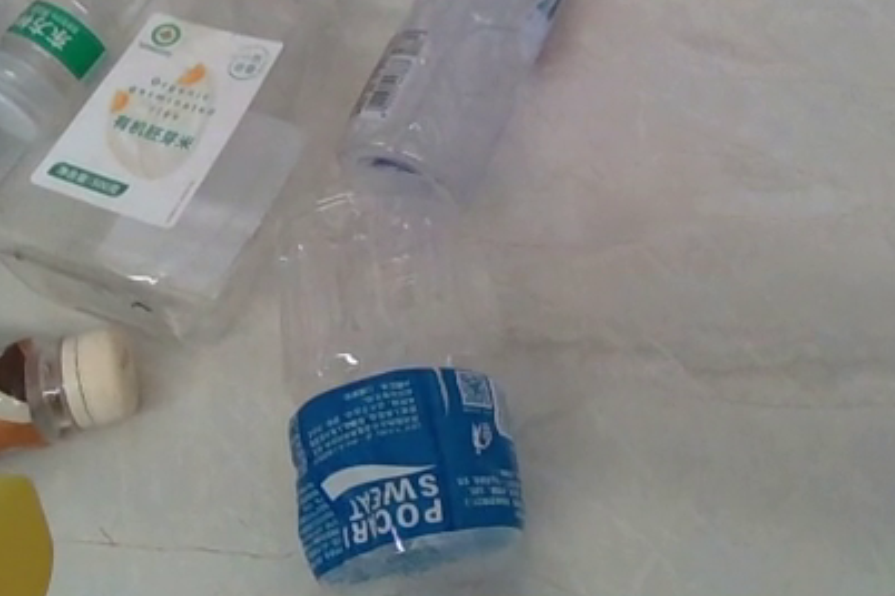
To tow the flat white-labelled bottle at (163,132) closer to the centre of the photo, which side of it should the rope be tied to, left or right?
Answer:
right
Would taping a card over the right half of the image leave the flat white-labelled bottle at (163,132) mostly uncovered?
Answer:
yes
